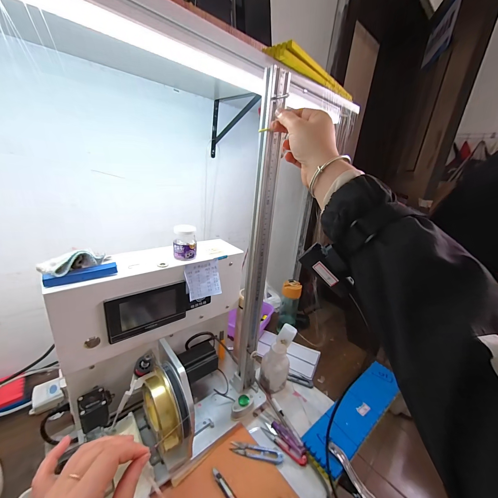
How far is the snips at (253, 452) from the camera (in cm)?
45.3
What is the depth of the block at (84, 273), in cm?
34.7
